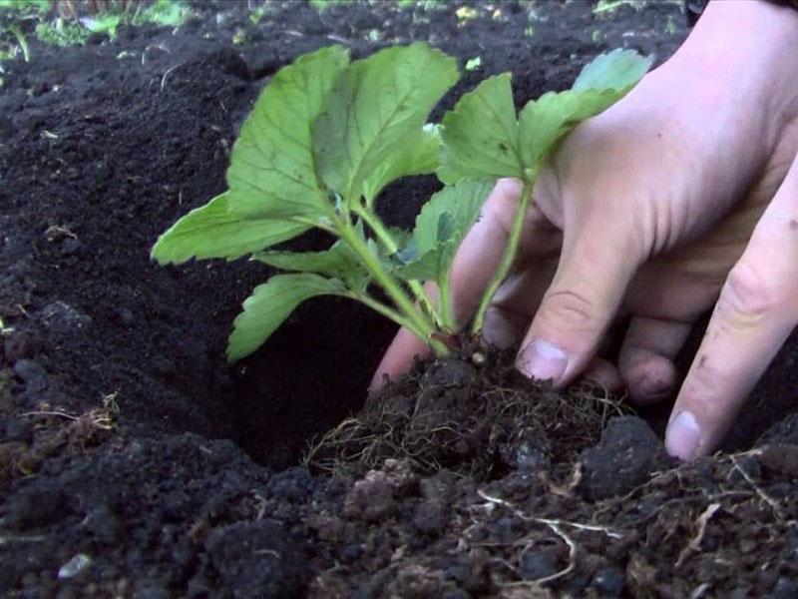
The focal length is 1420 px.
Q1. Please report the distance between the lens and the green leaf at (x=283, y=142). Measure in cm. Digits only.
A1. 37.4

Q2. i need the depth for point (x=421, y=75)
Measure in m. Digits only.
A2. 0.374

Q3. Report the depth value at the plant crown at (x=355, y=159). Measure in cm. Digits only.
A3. 39.2

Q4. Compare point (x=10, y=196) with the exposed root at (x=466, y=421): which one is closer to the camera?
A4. exposed root at (x=466, y=421)

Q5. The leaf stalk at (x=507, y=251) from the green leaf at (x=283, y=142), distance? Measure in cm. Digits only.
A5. 9.3

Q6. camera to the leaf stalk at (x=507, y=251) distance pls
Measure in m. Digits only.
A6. 0.437

